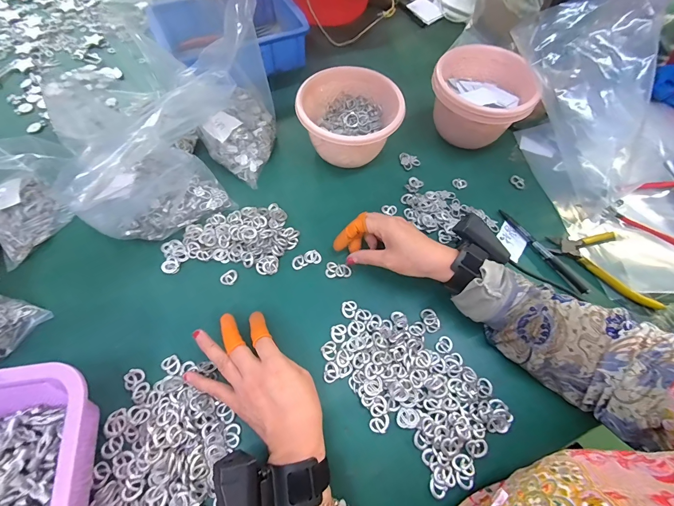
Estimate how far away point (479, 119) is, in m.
0.46
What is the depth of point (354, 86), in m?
0.44
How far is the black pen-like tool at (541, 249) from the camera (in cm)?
44.1
